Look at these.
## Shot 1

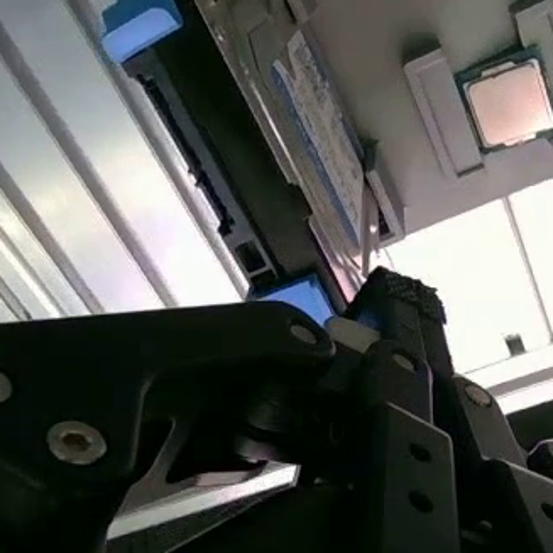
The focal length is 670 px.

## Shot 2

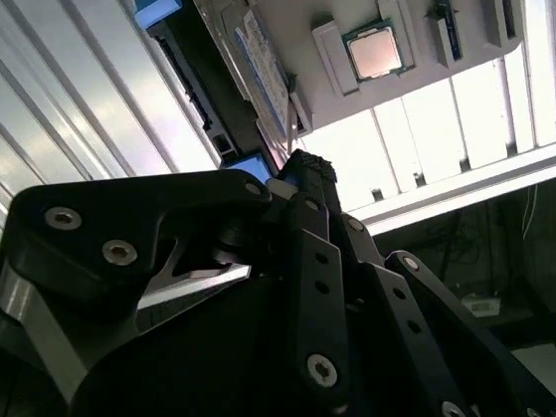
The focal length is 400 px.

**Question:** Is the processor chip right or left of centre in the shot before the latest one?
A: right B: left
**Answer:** A

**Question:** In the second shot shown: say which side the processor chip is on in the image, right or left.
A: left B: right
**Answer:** B

